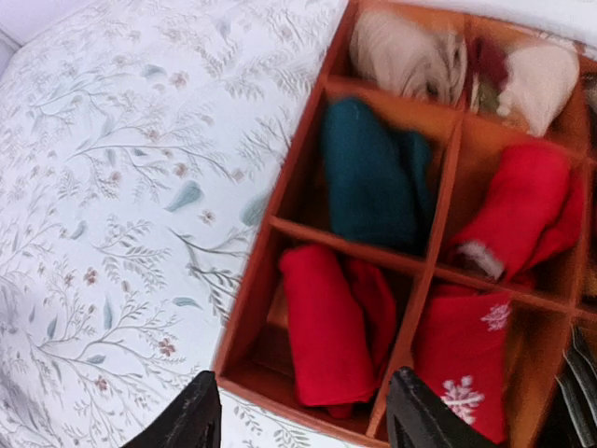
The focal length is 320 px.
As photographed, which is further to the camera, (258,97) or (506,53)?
(258,97)

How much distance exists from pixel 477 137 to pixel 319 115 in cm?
9.1

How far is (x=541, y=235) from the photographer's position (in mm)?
125

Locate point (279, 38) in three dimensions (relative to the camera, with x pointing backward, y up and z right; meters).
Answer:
(-0.252, 0.163, -0.019)

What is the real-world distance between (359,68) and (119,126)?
0.773 feet

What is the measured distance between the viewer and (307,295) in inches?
5.94

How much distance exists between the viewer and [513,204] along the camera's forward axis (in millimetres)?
132

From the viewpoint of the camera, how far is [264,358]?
18.7 cm

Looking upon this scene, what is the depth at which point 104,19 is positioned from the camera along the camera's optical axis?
0.356m

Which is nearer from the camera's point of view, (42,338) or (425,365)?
(425,365)

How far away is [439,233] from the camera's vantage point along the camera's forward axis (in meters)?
0.141

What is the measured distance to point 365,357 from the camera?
14.0 cm

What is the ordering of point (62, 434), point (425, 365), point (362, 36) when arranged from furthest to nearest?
point (62, 434)
point (362, 36)
point (425, 365)

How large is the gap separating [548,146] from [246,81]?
0.738 feet

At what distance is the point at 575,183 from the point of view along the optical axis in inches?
4.96

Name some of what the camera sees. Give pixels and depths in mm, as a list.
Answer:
- orange-brown divided tray (244, 308): 159 mm

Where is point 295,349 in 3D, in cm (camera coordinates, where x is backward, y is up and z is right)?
(-15.0, -6.4, -0.3)

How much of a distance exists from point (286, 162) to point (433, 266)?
9.1 centimetres
